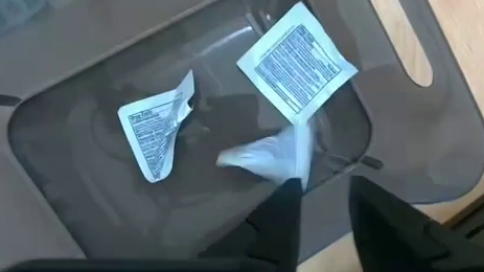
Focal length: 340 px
(1) What move in the plane perpendicular to the gripper's axis makes the tool tip face the white printed packet at <295, 66> head-on? Give it in cm.
Solution: left by 0.9 cm, then up by 2.3 cm
(2) How far left or right should I steer the arm to line up with the small white packet at <151, 117>? Give it in cm.
Solution: left by 8.5 cm
(3) Forward distance along the gripper's axis, fingertips to the small white packet at <151, 117>? Give it in cm.
Solution: 7.4 cm
